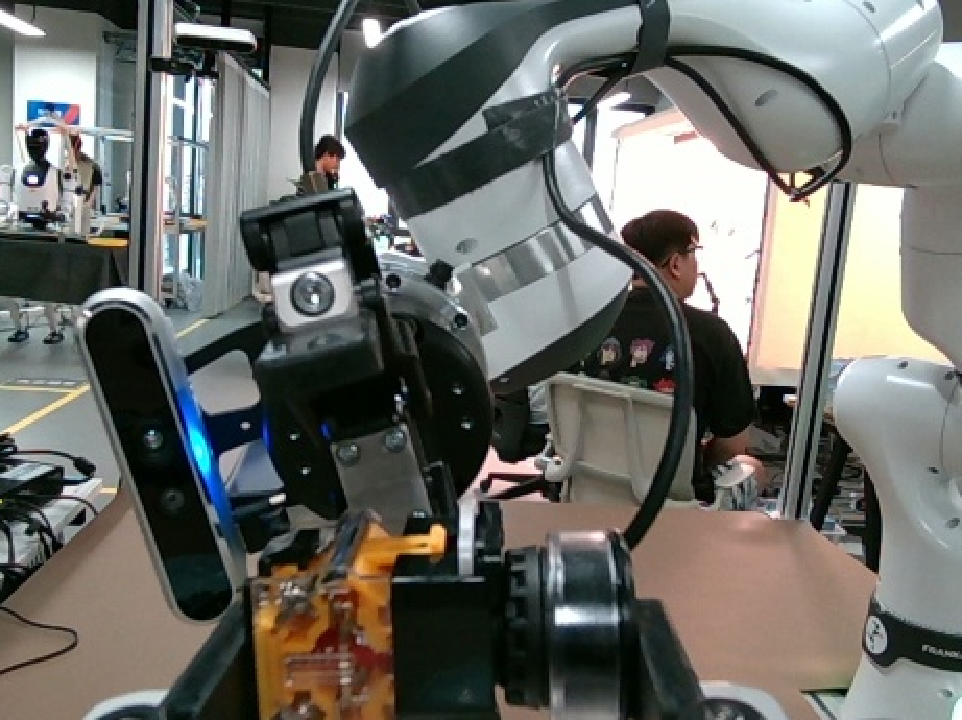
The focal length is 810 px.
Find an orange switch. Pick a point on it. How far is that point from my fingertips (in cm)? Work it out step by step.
Where the fingertips would meet: at (450, 634), depth ≈ 16.4 cm
Orange switch: at (330, 658), depth ≈ 13.8 cm
Forward = object depth - fingertip depth = 13.8 - 16.4 = -2.6 cm
Right of the fingertips ≈ -1.9 cm
Down from the fingertips ≈ -0.6 cm
Total distance = √(forward² + right² + down²) = √((-2.6)² + (-1.9)² + (-0.6)²) = 3.3 cm
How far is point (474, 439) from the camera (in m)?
0.286
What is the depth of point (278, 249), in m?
0.241
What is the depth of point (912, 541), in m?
0.795
